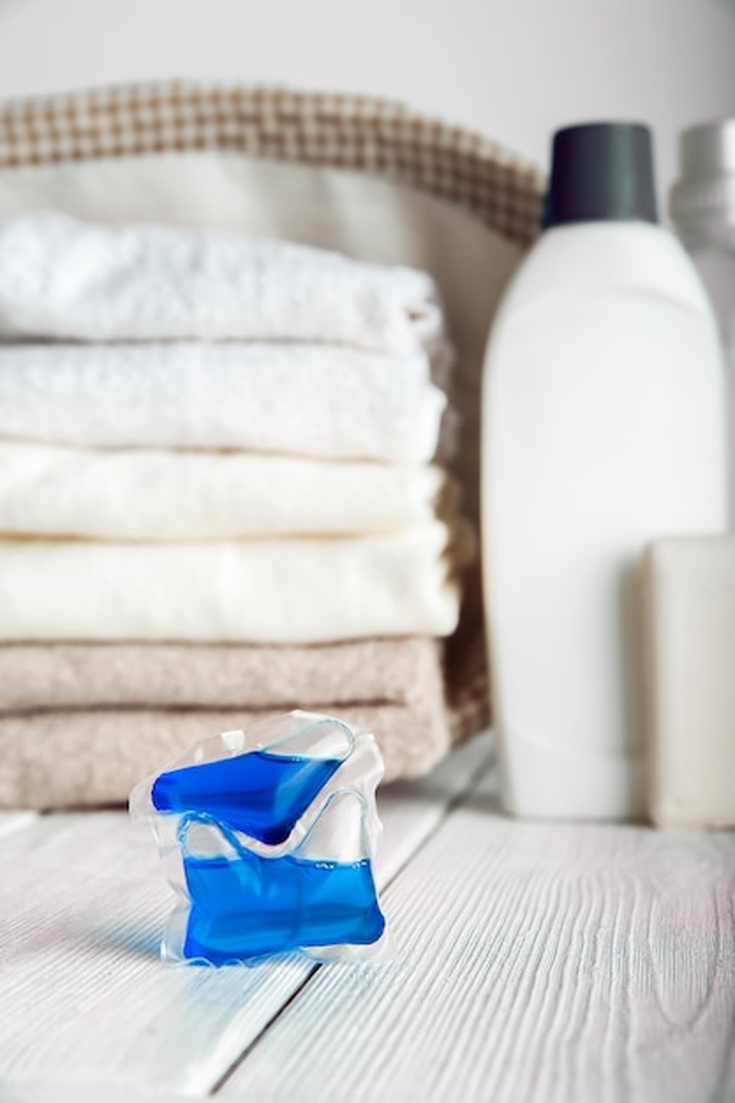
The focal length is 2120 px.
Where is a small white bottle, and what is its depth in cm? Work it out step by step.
Pixel: (593, 473)
Edges: (561, 816), (619, 124)
Size in the image = √((619 - 561)² + (816 - 124)²) = 694 px
Actual size ≈ 20.6 cm
Depth = focal length · actual size / size in the image = 2120 · 20.6 / 694 = 62.9 cm
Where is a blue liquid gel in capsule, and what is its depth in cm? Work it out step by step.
Pixel: (277, 906)
Edges: (191, 910), (376, 901)
Size in the image = √((376 - 191)² + (910 - 901)²) = 185 px
Actual size ≈ 4.2 cm
Depth = focal length · actual size / size in the image = 2120 · 4.2 / 185 = 48.1 cm
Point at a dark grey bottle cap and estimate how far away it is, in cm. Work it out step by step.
Pixel: (601, 175)
Edges: (545, 203), (651, 152)
Size in the image = √((651 - 545)² + (203 - 152)²) = 118 px
Actual size ≈ 3.5 cm
Depth = focal length · actual size / size in the image = 2120 · 3.5 / 118 = 62.9 cm
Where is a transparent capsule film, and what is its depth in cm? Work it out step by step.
Pixel: (272, 844)
Edges: (249, 962), (296, 712)
Size in the image = √((296 - 249)² + (962 - 712)²) = 254 px
Actual size ≈ 5.8 cm
Depth = focal length · actual size / size in the image = 2120 · 5.8 / 254 = 48.4 cm
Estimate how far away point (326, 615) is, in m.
0.631
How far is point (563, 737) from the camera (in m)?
0.629
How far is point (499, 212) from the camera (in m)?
0.725
